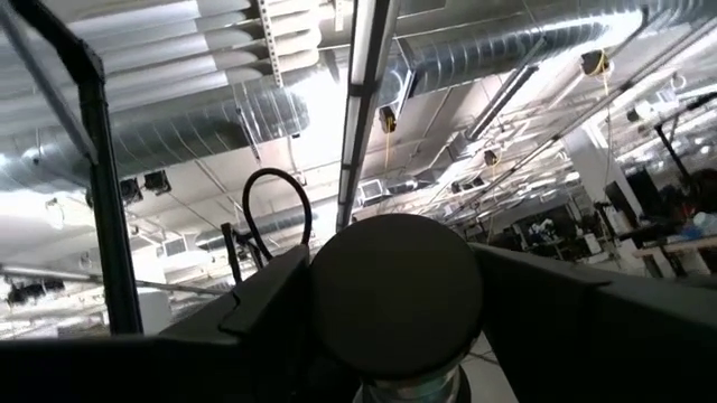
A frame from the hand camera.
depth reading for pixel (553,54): 2.55 m.
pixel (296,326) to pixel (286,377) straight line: 0.01 m.
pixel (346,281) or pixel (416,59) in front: Pixel (346,281).
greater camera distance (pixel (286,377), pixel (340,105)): Pixel (340,105).
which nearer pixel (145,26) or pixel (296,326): Pixel (296,326).
